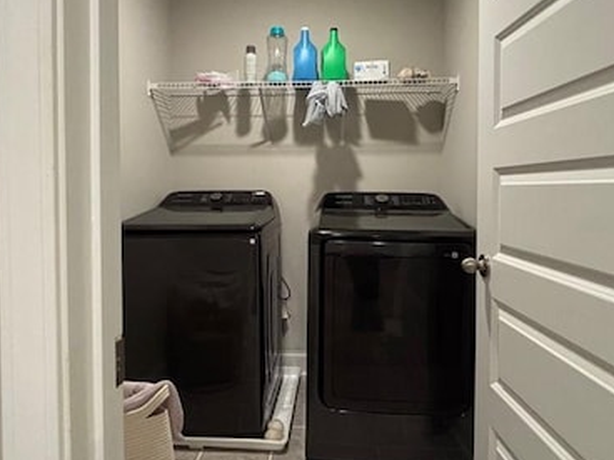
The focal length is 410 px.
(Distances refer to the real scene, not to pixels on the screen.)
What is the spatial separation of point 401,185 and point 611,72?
1748 mm

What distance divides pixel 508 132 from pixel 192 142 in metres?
1.90

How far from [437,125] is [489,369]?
1.58 meters

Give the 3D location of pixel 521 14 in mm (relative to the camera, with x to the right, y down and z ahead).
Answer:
(539, -548, 1018)

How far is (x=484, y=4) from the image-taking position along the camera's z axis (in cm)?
123

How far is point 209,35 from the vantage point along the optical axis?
245cm

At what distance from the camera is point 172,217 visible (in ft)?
6.67

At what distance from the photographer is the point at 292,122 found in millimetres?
2467

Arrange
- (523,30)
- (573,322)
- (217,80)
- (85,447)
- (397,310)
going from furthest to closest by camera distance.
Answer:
1. (217,80)
2. (397,310)
3. (523,30)
4. (573,322)
5. (85,447)

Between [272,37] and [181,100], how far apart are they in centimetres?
67

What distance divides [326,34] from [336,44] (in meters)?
0.27

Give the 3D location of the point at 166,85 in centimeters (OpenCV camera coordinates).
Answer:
(-76, -79, 217)

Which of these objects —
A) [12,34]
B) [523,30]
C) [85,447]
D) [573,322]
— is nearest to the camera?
[12,34]

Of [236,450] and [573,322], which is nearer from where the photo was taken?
[573,322]

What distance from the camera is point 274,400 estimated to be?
2.24 meters

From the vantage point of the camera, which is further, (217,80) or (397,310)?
(217,80)

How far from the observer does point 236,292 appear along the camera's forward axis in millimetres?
1828

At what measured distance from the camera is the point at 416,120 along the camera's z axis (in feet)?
7.99

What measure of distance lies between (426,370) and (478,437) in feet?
1.19

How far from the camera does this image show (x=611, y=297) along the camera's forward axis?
771 millimetres

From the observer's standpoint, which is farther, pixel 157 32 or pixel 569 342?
pixel 157 32

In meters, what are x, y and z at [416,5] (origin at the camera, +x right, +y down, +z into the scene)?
(0.65, -1.34, 2.38)

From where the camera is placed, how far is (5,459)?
48 centimetres
